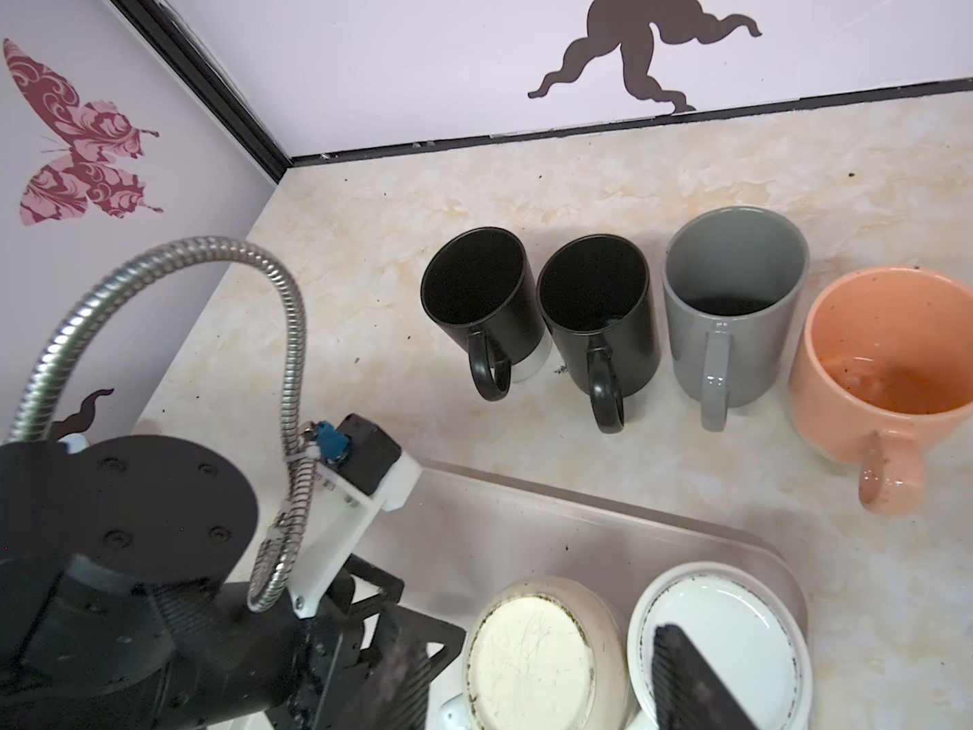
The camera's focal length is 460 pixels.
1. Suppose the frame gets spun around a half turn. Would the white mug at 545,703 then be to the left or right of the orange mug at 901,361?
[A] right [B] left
A
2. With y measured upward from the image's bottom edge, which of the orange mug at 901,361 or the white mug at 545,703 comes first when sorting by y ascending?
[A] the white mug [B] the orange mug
A
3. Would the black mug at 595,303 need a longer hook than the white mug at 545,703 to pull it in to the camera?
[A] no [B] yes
B
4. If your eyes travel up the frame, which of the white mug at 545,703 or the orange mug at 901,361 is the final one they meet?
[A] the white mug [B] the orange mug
B
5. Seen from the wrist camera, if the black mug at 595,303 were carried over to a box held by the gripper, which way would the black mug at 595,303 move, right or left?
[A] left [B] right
A
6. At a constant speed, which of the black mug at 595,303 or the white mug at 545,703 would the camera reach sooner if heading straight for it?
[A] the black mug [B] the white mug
B
